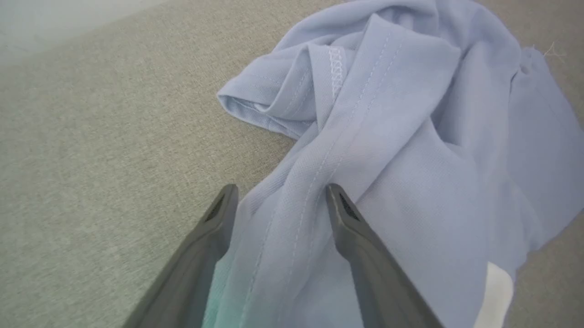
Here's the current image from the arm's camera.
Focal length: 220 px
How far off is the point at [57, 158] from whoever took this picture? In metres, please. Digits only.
0.152
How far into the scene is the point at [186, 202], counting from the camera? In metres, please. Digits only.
0.143
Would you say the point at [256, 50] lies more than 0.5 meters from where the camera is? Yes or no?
no
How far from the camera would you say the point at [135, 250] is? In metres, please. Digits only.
0.132
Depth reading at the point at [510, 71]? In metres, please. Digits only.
0.161
